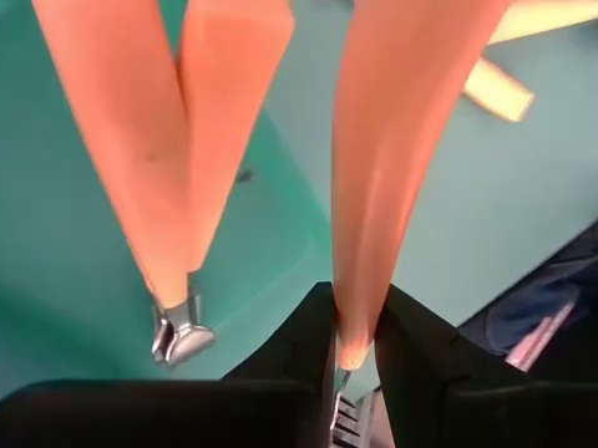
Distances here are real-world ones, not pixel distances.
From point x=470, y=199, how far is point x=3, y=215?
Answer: 271 millimeters.
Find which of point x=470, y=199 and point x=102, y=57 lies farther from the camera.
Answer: Point x=470, y=199.
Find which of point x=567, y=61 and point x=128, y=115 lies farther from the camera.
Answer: Point x=567, y=61.
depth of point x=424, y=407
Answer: 66 millimeters.
